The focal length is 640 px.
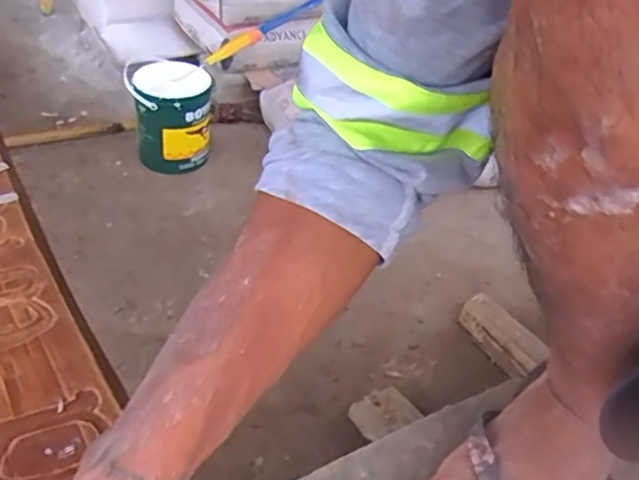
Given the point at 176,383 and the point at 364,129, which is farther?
the point at 364,129

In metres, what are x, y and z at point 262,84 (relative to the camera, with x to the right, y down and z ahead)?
(-0.159, -0.429, 1.749)

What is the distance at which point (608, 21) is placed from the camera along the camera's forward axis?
15.2cm

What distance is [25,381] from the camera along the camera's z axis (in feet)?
1.625

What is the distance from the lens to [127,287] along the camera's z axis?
3.827ft

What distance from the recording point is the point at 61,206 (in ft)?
4.284

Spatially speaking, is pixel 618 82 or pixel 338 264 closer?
pixel 618 82

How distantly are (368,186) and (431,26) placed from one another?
84 millimetres

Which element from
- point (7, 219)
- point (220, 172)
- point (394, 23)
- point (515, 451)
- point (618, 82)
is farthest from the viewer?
point (220, 172)

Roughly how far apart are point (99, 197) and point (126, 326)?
0.359 meters

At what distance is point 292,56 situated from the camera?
175.9 centimetres

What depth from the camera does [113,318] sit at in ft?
3.668

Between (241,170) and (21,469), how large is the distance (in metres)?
1.122

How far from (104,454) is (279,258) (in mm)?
119

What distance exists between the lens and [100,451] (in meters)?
0.281

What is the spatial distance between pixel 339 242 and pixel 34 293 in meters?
0.398

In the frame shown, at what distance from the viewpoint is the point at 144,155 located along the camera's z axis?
55.77 inches

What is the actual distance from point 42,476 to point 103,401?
7.2 cm

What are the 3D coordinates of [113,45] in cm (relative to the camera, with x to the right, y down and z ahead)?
(-57.3, -54.2, 173.7)

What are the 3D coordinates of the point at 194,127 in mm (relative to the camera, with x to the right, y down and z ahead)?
(-281, -251, 1403)

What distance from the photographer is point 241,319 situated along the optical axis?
0.303 meters

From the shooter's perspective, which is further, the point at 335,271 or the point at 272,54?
the point at 272,54

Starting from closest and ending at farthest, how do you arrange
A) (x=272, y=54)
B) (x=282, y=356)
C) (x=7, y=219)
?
1. (x=282, y=356)
2. (x=7, y=219)
3. (x=272, y=54)
